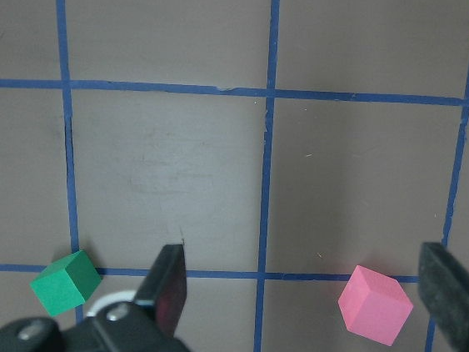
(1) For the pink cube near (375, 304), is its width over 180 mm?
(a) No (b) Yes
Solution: a
